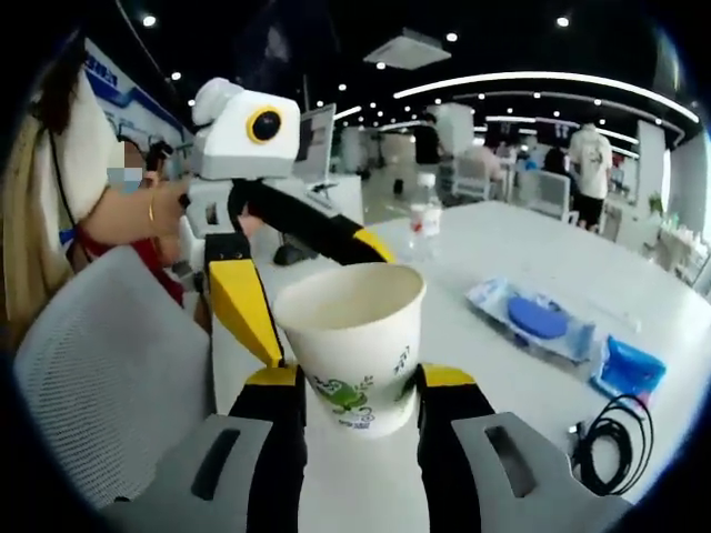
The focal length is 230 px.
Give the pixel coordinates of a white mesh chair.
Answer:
[100, 378]

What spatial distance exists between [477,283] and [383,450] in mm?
315

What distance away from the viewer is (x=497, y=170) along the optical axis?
2.56m

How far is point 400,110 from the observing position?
4507mm

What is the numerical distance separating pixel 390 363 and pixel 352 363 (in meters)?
0.01

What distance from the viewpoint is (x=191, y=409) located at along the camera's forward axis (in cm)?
16.1

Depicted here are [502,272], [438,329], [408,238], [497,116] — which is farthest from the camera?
[497,116]

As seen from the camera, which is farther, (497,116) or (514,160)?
(497,116)

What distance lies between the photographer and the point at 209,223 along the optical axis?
0.364 feet

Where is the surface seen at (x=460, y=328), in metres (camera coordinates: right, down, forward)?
(0.134, 0.088, 0.287)

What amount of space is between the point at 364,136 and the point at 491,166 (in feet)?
9.80

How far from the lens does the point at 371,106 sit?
462.9 cm

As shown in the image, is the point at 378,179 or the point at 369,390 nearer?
the point at 369,390

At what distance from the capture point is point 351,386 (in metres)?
0.08

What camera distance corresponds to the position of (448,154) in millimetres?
3153

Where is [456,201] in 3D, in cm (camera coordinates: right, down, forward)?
(133.2, -84.7, 301.0)

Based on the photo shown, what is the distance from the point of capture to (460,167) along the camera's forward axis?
9.098 feet

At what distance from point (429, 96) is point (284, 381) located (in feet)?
18.80

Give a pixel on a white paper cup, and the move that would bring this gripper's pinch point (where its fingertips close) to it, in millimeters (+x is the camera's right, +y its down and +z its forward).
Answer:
(353, 333), offset (-13, -33, -56)
